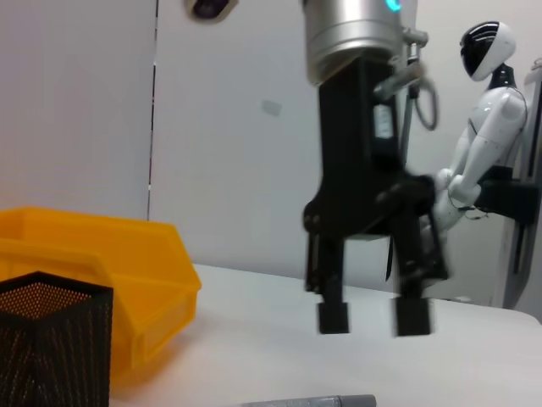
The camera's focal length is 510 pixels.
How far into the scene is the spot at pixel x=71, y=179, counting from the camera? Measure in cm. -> 67.3
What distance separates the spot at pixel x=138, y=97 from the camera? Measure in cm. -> 81.7
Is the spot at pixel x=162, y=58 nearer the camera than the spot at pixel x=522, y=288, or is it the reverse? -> spot at pixel x=162, y=58
